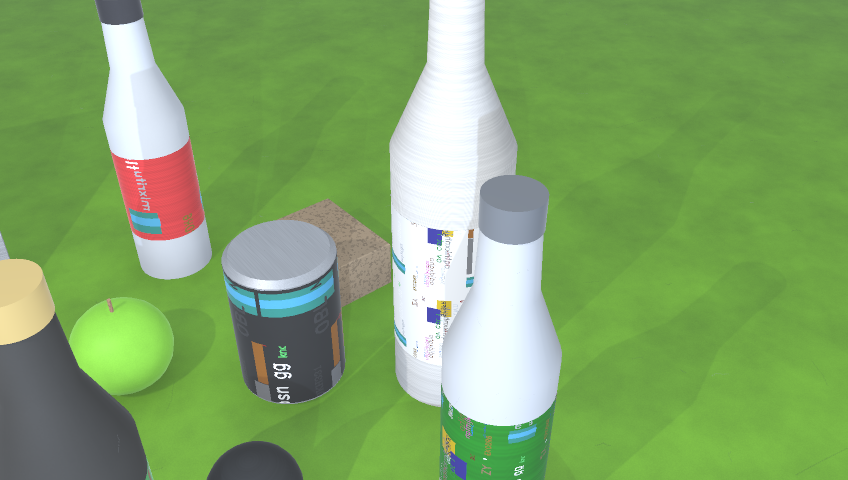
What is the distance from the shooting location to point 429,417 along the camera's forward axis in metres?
0.54

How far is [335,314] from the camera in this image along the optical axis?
0.53m

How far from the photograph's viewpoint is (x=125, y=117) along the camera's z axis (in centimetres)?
57.8

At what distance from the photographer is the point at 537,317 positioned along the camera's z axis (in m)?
0.37

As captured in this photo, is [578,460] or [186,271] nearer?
[578,460]

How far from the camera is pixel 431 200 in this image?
451 mm

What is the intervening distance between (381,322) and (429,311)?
12.6 cm

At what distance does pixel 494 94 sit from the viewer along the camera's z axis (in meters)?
0.45

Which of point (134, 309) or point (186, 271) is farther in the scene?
point (186, 271)

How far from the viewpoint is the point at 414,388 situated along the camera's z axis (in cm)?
54.9

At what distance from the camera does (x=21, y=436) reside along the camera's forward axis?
314 mm

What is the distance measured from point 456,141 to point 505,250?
0.11 meters

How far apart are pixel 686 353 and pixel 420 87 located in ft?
0.99

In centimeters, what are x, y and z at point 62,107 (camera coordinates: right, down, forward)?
(-42.0, -15.4, 91.9)

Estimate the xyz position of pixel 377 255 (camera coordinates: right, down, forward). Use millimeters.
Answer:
(-37, 12, 632)

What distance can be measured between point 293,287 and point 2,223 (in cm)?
39.3

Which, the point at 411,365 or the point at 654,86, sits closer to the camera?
the point at 411,365

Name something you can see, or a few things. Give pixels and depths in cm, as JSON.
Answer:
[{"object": "can", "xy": [286, 310], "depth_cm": 49.6}]
